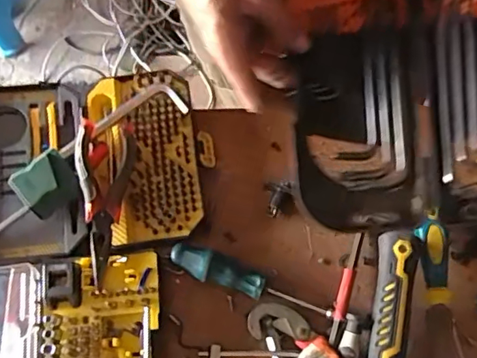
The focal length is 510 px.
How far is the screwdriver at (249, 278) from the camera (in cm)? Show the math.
Edges: (168, 255), (332, 309)
Actual span across the line of sight ~ 15.9 cm
Apparent span = sqrt((332 - 168)**2 + (309 - 255)**2) = 173 px
Depth = focal length * actual span / apparent span = 510 * 15.9 / 173 = 46.9 cm
